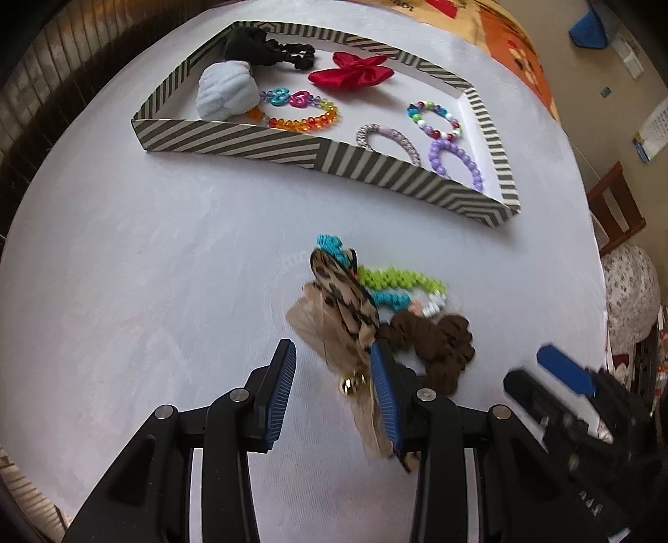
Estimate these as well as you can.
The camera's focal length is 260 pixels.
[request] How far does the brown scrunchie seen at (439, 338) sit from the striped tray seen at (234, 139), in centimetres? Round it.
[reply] ~19 cm
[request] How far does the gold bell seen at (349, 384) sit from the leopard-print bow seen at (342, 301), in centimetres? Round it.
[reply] ~5 cm
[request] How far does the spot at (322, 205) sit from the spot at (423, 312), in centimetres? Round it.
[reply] ~10 cm
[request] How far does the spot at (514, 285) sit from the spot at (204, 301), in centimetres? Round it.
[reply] ~26 cm
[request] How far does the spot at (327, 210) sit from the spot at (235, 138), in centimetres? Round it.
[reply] ~8 cm
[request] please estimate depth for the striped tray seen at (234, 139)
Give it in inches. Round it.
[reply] ~6 in
